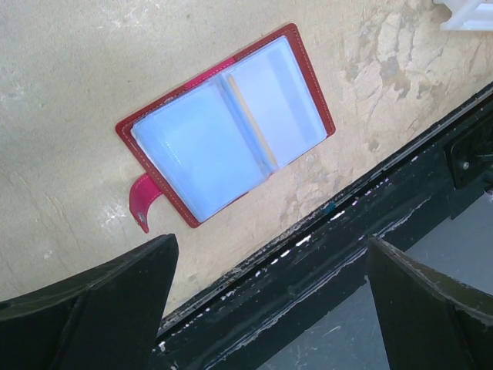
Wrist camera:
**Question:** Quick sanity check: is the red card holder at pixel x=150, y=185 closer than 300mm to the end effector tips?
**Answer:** Yes

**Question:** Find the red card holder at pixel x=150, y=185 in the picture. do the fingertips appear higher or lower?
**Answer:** Lower

